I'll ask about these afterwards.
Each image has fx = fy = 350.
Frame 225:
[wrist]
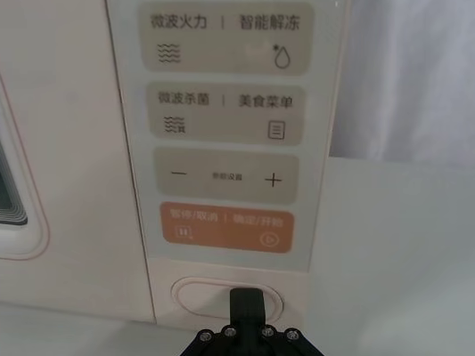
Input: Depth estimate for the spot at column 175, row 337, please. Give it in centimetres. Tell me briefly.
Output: Around 20.5 cm.
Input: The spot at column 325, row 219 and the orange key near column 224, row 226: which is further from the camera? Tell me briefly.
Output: The spot at column 325, row 219.
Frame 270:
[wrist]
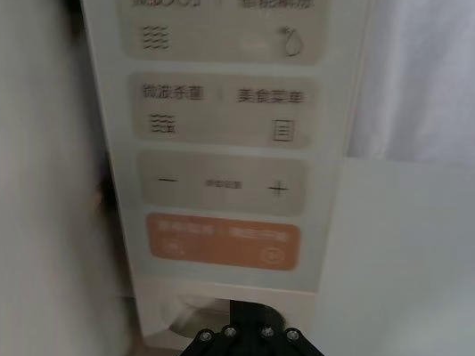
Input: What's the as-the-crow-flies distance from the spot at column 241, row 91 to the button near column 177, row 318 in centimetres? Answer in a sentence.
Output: That's roughly 11.2 cm.
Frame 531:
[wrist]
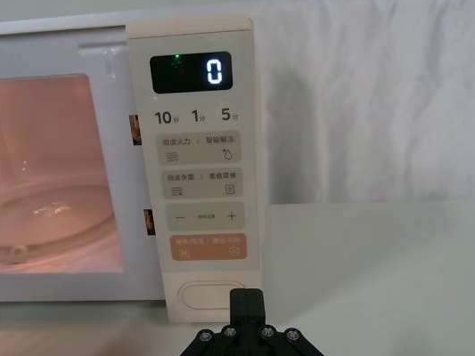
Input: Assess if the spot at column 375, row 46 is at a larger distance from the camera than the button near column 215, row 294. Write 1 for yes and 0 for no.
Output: 1
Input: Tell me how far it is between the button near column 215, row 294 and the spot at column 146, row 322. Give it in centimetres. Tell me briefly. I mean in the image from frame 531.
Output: Roughly 8.2 cm.
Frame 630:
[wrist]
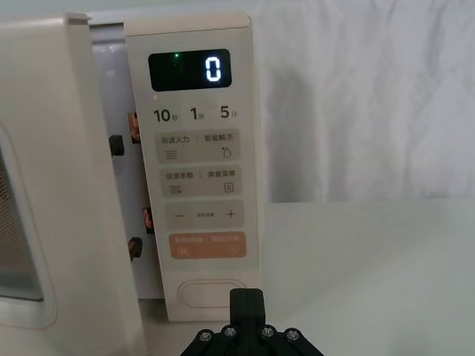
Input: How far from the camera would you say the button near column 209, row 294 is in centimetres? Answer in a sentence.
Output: The button near column 209, row 294 sits about 28.8 cm away.
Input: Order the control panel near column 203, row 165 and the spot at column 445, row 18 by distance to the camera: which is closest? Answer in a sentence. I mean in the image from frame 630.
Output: I'd say the control panel near column 203, row 165.
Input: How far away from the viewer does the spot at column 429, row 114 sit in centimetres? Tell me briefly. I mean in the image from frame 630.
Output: 57.2 cm.
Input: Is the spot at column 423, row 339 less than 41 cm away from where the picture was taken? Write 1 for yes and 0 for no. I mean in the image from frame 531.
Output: 1
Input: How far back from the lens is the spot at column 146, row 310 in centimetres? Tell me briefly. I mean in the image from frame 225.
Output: Looks like 19.4 cm.
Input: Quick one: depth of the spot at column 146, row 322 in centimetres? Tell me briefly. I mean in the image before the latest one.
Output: 31.8 cm from the camera.
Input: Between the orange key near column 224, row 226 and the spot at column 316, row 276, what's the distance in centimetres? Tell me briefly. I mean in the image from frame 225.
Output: 12.4 cm or so.
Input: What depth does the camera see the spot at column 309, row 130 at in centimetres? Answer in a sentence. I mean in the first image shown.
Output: It's 12.9 cm away.
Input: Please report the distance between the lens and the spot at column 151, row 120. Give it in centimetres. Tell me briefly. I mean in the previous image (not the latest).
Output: 23.7 cm, roughly.
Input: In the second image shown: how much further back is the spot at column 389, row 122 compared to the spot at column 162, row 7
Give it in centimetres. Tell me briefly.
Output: 36.1 cm.
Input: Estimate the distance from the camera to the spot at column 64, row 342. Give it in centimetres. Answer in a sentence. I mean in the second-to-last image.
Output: Its depth is about 29.8 cm.
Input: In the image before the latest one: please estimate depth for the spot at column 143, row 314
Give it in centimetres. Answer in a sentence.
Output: I'd estimate 32.8 cm.
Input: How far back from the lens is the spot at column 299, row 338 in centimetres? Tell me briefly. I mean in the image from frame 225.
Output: Close to 13.9 cm.
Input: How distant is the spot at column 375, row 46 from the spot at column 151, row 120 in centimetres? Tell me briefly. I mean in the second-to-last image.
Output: About 43.9 cm, straight-line.
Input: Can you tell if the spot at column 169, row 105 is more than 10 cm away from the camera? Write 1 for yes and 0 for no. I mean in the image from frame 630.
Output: 1
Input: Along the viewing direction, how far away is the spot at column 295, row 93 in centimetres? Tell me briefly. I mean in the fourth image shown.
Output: 57.0 cm.
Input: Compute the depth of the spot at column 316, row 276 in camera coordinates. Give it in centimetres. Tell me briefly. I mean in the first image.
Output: Depth: 25.2 cm.
